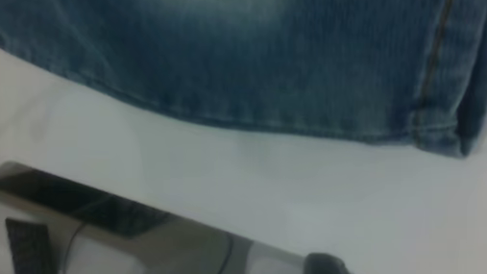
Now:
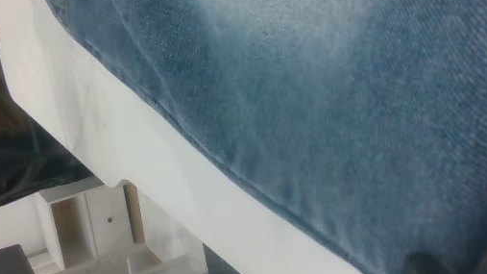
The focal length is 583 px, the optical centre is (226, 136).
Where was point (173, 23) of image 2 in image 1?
[103, 5]
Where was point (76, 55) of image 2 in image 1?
out of view
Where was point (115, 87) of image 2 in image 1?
[9, 75]
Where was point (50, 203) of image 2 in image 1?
out of view
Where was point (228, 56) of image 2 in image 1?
[158, 25]
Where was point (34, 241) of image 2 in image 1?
out of view
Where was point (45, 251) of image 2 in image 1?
out of view
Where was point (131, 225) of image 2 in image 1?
out of view
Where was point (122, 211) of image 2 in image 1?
out of view
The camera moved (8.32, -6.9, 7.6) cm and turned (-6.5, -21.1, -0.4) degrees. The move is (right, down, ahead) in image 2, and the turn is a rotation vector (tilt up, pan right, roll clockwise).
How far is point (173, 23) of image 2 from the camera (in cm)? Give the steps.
Match in image 1: (103, 5)
Lens distortion: small
Corrected for the turn = (103, 5) rotated by (6.5, 21.1, 0.4) degrees = (321, -66)
Disparity in x = 321 - 173 = 148 px
Pixels from centre = 321 - 226 = 95 px
Depth = (focal length * move right - pixels from centre * move ahead) / disparity = (583 * 8.32 - 95 * 7.6) / 148 = (4850.56 - 722) / 148 = 4128.56 / 148 = 27.9 cm
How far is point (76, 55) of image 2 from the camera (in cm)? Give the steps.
Match in image 1: out of view, so can't triangulate
Depth: about 47.2 cm
